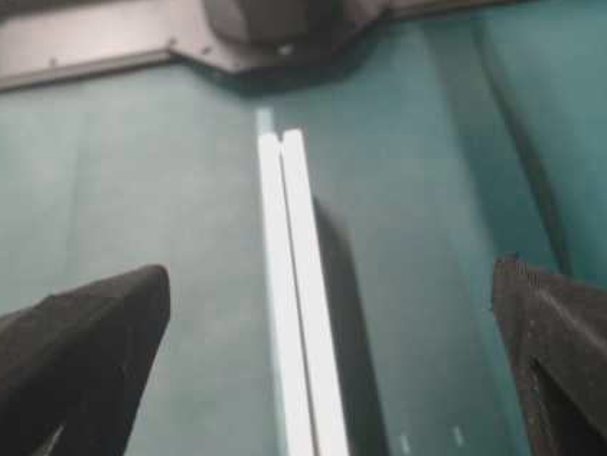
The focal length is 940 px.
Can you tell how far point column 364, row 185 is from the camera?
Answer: 667 mm
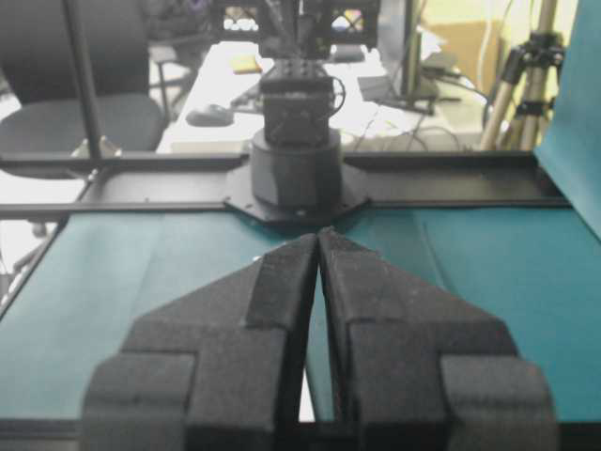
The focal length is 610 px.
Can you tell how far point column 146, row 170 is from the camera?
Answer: 909 mm
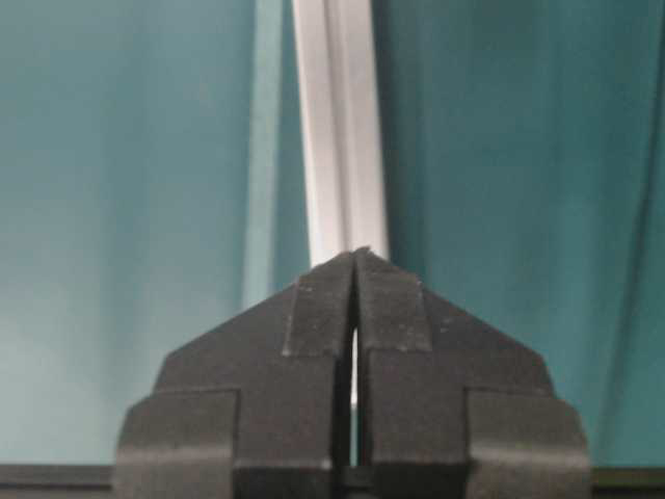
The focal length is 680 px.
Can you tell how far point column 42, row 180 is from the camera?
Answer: 323 mm
